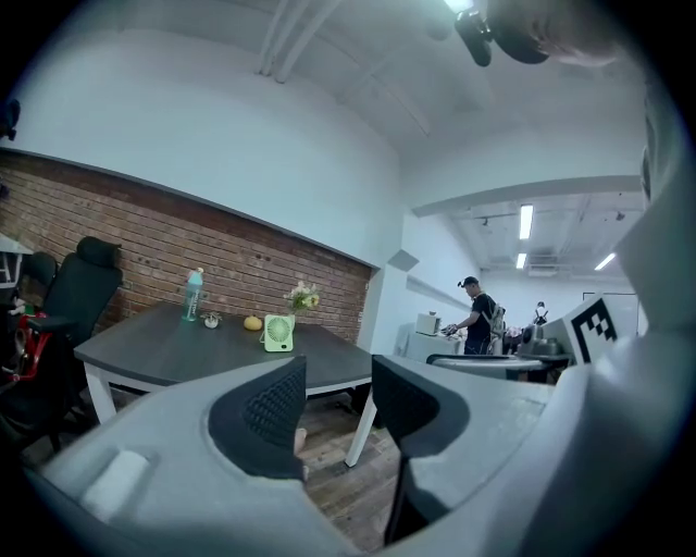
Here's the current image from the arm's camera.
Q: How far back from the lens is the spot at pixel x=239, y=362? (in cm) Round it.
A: About 47 cm
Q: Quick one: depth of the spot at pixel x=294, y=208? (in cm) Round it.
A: About 113 cm
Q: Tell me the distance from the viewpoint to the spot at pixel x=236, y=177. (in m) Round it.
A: About 0.87 m
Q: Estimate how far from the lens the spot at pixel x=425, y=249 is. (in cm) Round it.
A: About 230 cm
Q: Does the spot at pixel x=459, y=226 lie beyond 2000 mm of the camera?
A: Yes
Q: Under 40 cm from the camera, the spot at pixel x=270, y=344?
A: No
